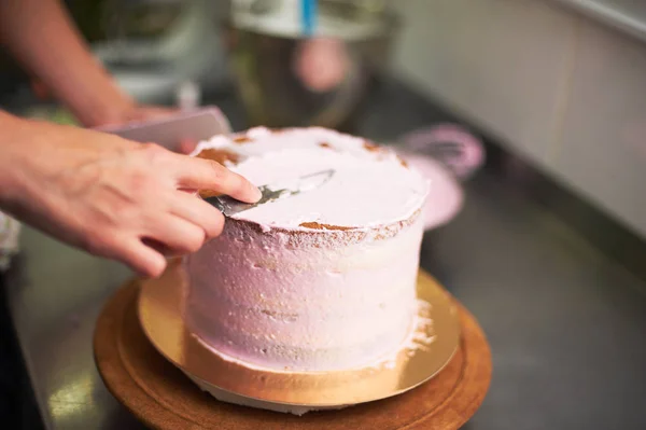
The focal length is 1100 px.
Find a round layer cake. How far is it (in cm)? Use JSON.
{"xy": [311, 254], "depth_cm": 74.1}
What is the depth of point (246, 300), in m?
0.767
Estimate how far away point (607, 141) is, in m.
1.039
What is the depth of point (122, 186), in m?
0.655
